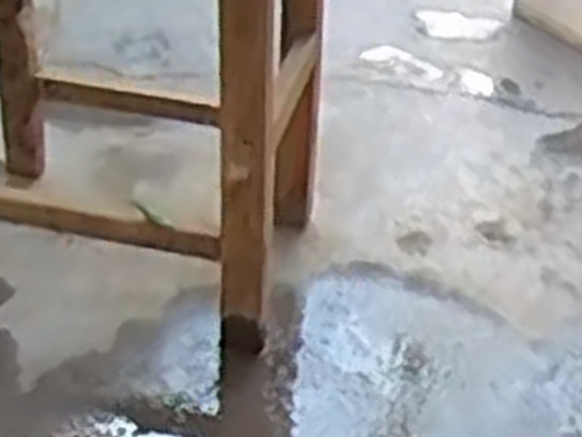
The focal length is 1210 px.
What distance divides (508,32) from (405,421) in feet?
2.865

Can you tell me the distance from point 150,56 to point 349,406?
0.790 metres

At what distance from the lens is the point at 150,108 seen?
127.2cm

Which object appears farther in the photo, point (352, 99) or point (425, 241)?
point (352, 99)

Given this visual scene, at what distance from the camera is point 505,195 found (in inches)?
54.10

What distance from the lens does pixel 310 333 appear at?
1.117 metres

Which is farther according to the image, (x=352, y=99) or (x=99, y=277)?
(x=352, y=99)

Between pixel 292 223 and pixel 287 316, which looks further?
pixel 292 223

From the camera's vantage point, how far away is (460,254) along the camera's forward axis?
126.7 cm

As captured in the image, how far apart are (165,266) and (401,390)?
0.292 meters

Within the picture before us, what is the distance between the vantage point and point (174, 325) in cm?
112.7

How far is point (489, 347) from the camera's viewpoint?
45.20 inches

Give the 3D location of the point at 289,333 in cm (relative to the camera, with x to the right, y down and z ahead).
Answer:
(-0.2, 10.5, 111.5)

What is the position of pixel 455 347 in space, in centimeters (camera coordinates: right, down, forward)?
(15.3, 12.0, 114.2)

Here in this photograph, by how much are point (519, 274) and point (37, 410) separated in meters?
0.511

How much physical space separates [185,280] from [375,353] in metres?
0.218

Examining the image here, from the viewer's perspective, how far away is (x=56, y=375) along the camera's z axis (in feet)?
3.554

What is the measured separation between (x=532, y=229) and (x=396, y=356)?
0.296 meters

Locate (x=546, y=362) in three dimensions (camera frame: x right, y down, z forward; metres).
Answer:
(0.232, 0.130, 1.117)

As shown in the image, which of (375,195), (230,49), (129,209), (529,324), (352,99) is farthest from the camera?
(352,99)

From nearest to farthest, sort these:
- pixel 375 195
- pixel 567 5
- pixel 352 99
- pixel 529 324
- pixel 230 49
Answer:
1. pixel 230 49
2. pixel 529 324
3. pixel 375 195
4. pixel 352 99
5. pixel 567 5

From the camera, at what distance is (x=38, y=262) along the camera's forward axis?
1.209m

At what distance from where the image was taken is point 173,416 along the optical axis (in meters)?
1.061
